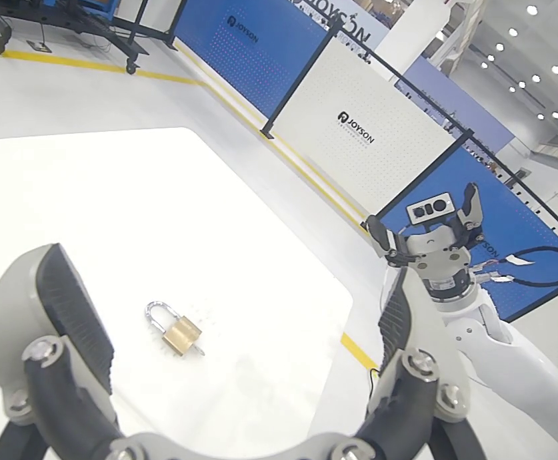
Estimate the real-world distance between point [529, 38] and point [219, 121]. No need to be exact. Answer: roughly 5.6 m
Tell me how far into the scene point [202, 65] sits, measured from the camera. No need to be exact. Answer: roughly 3.4 m
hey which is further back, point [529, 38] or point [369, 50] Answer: point [529, 38]
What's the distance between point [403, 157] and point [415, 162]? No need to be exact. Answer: roughly 0.1 m
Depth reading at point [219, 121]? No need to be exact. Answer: roughly 2.8 m
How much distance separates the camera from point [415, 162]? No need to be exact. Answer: roughly 2.9 m
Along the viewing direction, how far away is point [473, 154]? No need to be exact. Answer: roughly 2.7 m
